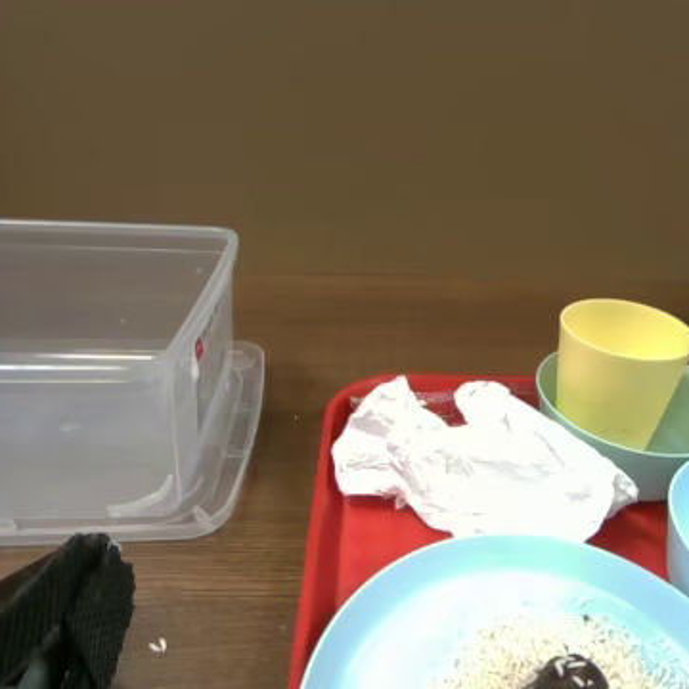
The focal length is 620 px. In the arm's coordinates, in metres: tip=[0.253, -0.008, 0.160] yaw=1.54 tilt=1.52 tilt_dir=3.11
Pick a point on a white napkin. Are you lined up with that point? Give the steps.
White napkin: pixel (496, 475)
Where the gripper would land, going straight down: below the image
Offset right in the image ≈ 0.047 m
Offset up in the image ≈ 0.196 m
Image right, in the arm's axes = (cos(yaw), sin(yaw)) = (cos(1.54), sin(1.54)) = (0.031, 1.000)
Image up, in the arm's axes = (-sin(yaw), cos(yaw)) = (-1.000, 0.031)
Move = offset right * image right + offset up * image up = 0.047 * (0.031, 1.000) + 0.196 * (-1.000, 0.031) = (-0.195, 0.053) m
Target = tip + move = (0.253, -0.008) + (-0.195, 0.053) = (0.058, 0.045) m
Length of the move = sqrt((-0.195)^2 + 0.053^2) = 0.202 m
Lined up (within 0.02 m)? 0.202 >= 0.02, so no
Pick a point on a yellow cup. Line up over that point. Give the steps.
Yellow cup: pixel (611, 360)
Where the gripper would land, going straight down: below the image
Offset right in the image ≈ 0.104 m
Offset up in the image ≈ 0.222 m
Image right, in the arm's axes = (cos(yaw), sin(yaw)) = (cos(1.54), sin(1.54)) = (0.031, 1.000)
Image up, in the arm's axes = (-sin(yaw), cos(yaw)) = (-1.000, 0.031)
Move = offset right * image right + offset up * image up = 0.104 * (0.031, 1.000) + 0.222 * (-1.000, 0.031) = (-0.219, 0.111) m
Target = tip + move = (0.253, -0.008) + (-0.219, 0.111) = (0.034, 0.103) m
Length of the move = sqrt((-0.219)^2 + 0.111^2) = 0.246 m
Lined up before the move (within 0.02 m)? 0.246 >= 0.02, so no
